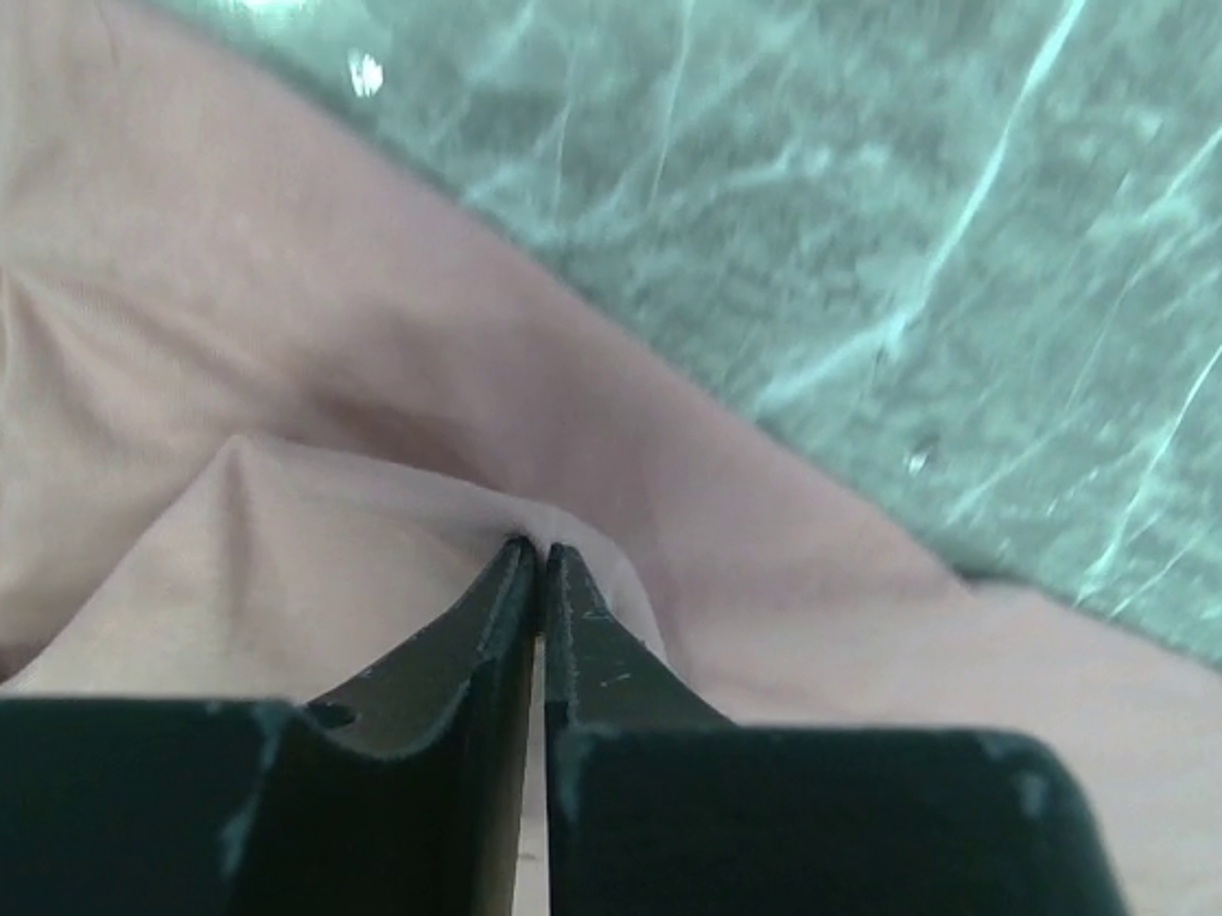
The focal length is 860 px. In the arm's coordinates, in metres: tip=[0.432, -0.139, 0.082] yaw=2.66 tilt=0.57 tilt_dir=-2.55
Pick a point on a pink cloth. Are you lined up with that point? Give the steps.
Pink cloth: pixel (208, 368)
Where the gripper would land: (473, 431)
Gap right in the picture ≈ -0.058 m
Gap up in the picture ≈ 0.020 m
Picture right, in the arm's axes = (cos(yaw), sin(yaw)) = (cos(2.66), sin(2.66)) = (-0.886, 0.463)
Picture up, in the arm's axes = (-sin(yaw), cos(yaw)) = (-0.463, -0.886)
Move = gap right × picture right + gap up × picture up = -0.058 × (-0.886, 0.463) + 0.020 × (-0.463, -0.886) = (0.042, -0.045) m
Target = tip + move = (0.432, -0.139) + (0.042, -0.045) = (0.474, -0.184) m
Distance to move = √(0.042² + (-0.045)²) = 0.062 m
Lined up (within 0.02 m)? 0.062 ≥ 0.02, so no
